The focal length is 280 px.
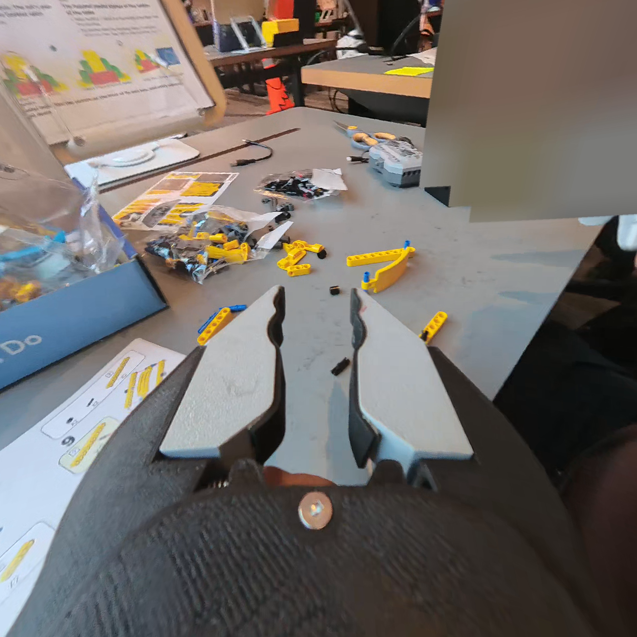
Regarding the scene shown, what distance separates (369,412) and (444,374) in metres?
0.03

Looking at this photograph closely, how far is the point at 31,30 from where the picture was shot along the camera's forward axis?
34.8 centimetres

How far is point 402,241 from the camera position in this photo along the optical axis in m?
0.31

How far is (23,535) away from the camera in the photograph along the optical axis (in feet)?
0.46

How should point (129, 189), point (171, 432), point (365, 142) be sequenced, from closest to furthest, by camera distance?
point (171, 432), point (129, 189), point (365, 142)

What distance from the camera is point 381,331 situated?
101 mm

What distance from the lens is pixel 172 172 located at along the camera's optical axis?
48.9 cm

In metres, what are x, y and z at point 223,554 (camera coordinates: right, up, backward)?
(-0.015, -0.038, -0.045)

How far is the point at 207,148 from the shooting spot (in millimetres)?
570

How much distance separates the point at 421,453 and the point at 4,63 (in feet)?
1.96

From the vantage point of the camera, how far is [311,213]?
36.5cm

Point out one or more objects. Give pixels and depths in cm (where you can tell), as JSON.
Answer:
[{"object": "booklet", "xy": [95, 396], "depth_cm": 19.6}, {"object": "black pin", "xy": [340, 365], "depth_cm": 20.2}, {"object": "blue box", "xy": [69, 318], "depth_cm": 20.7}, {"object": "short yellow beam", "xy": [217, 320]}, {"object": "grey table", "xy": [472, 272], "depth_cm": 27.0}]

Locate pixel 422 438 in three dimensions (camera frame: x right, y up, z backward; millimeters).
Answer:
(25, -28, -66)

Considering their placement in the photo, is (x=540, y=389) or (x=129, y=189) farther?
(x=129, y=189)

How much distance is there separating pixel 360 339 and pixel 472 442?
0.158 feet

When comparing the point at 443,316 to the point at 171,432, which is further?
the point at 443,316

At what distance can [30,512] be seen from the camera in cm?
14.6

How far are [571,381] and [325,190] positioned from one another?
357mm
